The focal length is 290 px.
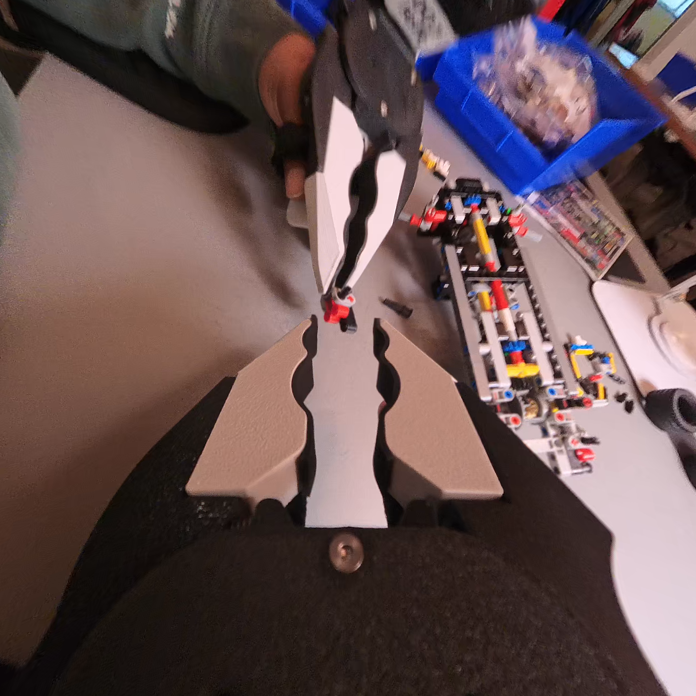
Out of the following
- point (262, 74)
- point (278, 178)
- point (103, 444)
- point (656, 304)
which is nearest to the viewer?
point (103, 444)

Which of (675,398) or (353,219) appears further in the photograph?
(675,398)

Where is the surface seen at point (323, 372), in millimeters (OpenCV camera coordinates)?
(-16, 16, 193)

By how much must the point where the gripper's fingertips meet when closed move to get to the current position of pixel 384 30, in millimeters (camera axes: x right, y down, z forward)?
(21, -168, 15)

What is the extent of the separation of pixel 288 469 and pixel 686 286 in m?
0.541

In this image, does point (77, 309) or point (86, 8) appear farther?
point (86, 8)

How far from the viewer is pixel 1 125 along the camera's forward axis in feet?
0.586

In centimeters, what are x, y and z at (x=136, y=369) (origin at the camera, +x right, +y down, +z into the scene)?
(-11.4, 1.1, 15.7)

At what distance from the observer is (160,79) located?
0.762ft

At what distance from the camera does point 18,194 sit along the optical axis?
0.569 feet

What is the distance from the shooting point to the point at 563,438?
189 millimetres

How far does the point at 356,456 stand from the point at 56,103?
0.322 meters

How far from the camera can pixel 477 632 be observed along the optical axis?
0.041 metres

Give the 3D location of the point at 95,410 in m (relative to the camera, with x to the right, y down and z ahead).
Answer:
(-0.124, 0.031, 0.144)

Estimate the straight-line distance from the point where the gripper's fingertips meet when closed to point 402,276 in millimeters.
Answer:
123

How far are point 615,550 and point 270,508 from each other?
28.7cm

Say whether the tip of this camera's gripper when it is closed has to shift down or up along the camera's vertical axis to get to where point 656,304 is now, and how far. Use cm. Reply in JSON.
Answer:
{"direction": "up", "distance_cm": 4.4}

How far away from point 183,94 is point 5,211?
159 millimetres

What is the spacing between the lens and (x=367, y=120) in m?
0.177

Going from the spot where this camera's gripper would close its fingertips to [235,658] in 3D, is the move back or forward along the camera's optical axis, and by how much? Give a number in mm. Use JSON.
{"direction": "back", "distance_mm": 114}

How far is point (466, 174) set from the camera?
0.370 meters

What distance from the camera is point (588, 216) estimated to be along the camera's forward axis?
0.446 meters

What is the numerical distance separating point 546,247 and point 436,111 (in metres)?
0.250

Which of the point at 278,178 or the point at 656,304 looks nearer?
the point at 278,178

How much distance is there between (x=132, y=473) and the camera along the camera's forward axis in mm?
66

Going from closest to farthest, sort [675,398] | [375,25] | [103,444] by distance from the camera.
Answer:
[103,444] → [375,25] → [675,398]

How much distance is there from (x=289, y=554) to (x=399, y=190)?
208mm
